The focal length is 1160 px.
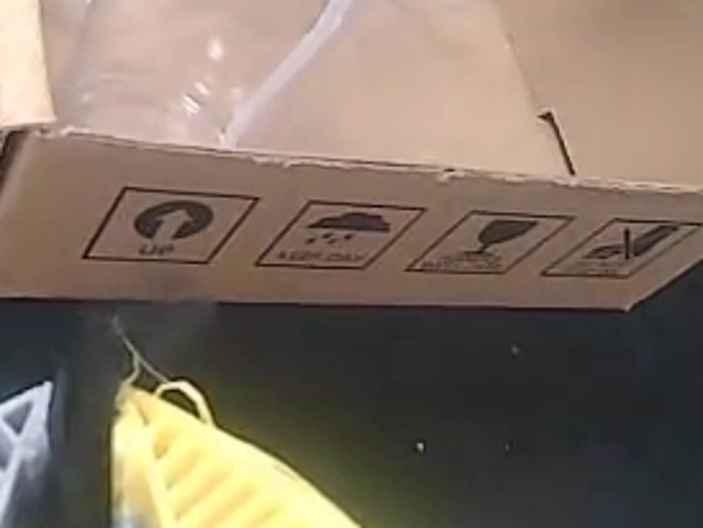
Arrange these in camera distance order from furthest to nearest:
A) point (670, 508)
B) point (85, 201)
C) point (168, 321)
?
point (670, 508)
point (168, 321)
point (85, 201)

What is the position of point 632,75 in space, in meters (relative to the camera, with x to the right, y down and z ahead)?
(0.062, -0.042, 0.268)

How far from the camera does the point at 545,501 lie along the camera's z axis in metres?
0.238

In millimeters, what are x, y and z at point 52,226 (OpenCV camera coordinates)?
(-48, -6, 182)

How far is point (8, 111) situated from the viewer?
161 mm

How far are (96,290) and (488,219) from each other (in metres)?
0.072

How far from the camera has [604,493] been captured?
246 millimetres

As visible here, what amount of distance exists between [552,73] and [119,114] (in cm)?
11.4

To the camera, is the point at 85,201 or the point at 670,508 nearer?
the point at 85,201

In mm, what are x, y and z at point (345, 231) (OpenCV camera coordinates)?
(-1, -6, 205)

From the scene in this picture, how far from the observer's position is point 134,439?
0.124 metres

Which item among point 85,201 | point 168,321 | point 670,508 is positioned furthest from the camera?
point 670,508

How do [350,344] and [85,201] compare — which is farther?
[350,344]

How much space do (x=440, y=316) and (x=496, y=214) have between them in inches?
1.66

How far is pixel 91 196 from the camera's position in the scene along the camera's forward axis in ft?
0.578

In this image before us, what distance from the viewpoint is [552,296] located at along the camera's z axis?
251mm

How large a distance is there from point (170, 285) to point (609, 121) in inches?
4.58

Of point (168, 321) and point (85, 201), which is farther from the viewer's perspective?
point (168, 321)

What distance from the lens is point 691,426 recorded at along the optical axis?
0.266 meters

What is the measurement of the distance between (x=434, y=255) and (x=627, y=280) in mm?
52

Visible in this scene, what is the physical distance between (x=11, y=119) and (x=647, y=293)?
152mm

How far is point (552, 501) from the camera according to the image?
23.9cm

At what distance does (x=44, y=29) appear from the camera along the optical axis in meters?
0.233
